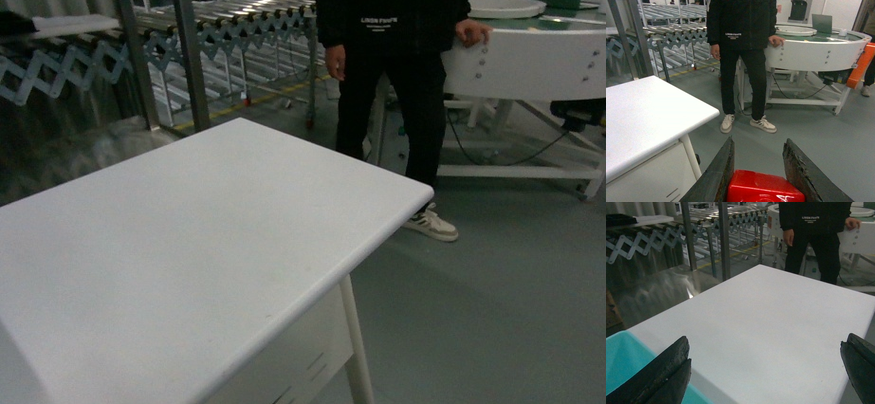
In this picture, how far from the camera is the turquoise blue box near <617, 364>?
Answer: 0.335 metres
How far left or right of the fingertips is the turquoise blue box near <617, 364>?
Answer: 0.243 metres left
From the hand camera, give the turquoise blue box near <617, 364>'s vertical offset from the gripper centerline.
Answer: 0.204 metres down
